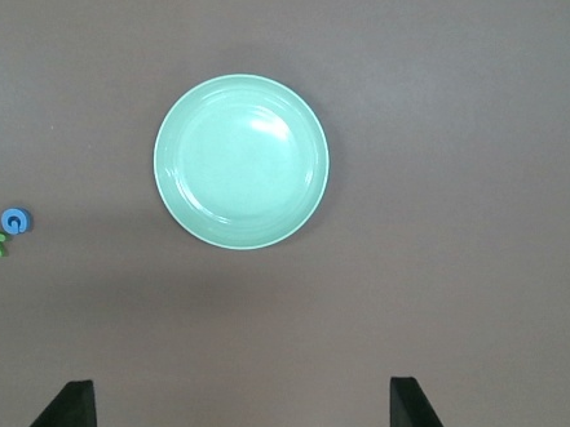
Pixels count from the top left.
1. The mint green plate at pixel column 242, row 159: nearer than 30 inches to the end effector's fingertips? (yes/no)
yes
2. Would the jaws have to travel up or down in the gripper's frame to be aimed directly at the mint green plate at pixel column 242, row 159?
up
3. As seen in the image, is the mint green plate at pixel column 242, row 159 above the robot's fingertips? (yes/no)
yes
